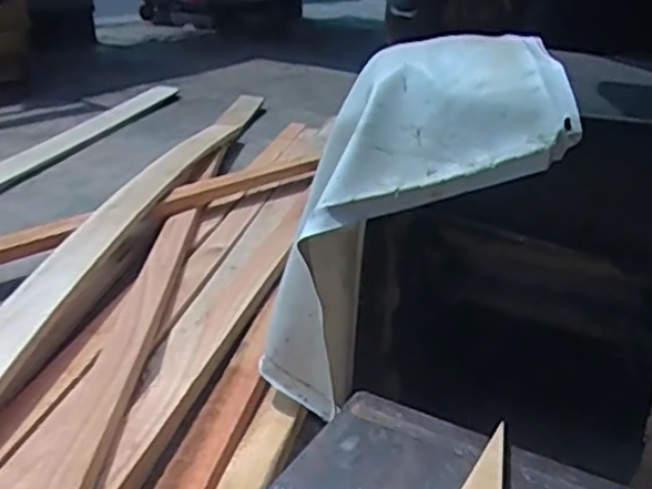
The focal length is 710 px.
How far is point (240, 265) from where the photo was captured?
141.0 cm

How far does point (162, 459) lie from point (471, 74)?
599 mm

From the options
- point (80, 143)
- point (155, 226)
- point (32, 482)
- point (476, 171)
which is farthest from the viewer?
point (80, 143)

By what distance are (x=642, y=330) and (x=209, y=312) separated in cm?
68.7

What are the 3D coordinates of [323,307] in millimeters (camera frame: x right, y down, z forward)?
(-3, 73, 819)

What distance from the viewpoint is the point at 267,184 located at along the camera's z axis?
180.3 centimetres

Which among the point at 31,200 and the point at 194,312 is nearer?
the point at 194,312

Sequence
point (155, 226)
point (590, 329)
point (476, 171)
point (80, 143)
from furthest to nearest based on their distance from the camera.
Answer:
point (80, 143)
point (155, 226)
point (590, 329)
point (476, 171)

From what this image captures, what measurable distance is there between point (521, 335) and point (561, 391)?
0.101 metres

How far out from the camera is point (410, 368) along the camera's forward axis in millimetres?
1058

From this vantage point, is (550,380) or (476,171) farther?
(550,380)

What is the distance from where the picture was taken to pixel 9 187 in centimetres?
175.8

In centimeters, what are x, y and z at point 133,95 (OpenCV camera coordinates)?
(-67.3, -51.9, 247.7)

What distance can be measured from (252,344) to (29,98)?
62.13 inches

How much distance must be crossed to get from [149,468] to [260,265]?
546mm

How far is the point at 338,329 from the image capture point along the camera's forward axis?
85.9cm

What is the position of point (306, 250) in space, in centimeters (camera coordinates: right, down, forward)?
(-2.0, 0.6, 74.9)

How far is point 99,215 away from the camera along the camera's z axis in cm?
138.9

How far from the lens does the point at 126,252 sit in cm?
138.2

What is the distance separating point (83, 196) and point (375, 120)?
1283mm

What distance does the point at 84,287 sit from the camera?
1201 millimetres

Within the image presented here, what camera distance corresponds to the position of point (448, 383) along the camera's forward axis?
105.7cm

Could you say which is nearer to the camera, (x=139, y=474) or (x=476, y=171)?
(x=476, y=171)
